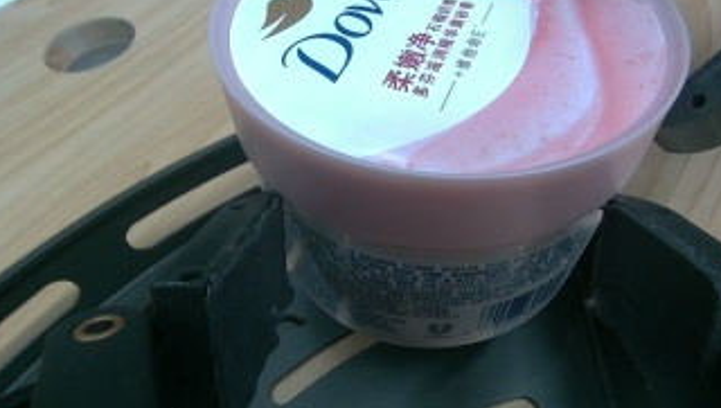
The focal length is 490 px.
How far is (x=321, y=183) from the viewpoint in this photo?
0.078 m

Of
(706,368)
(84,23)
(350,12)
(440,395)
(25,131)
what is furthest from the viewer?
(84,23)

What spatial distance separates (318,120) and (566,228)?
0.046 m

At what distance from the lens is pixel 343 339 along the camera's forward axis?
0.163 metres

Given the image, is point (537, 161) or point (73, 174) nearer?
point (537, 161)

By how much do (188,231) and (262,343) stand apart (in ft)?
0.370

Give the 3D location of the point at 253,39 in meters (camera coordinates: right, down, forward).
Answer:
(-0.018, -0.028, 0.086)

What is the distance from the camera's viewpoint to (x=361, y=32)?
3.38 inches

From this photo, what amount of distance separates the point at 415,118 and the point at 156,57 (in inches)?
9.34

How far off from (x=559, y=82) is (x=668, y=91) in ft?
0.056

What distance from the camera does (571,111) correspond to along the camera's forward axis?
0.241 feet

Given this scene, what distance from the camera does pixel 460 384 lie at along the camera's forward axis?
0.149m

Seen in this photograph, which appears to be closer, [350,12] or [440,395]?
[350,12]

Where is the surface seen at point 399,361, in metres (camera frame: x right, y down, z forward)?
(0.013, 0.051, 0.156)

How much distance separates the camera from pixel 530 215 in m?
0.074

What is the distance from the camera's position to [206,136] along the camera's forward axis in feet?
0.754

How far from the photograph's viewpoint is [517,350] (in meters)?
0.153

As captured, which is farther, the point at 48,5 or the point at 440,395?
the point at 48,5

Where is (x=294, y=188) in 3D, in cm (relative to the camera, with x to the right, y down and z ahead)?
(-1.1, -0.3, 8.5)

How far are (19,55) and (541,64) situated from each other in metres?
0.309

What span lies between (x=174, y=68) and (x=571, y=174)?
0.240m

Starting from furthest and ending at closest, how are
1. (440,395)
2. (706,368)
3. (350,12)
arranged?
(440,395) → (350,12) → (706,368)

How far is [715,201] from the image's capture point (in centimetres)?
17.6
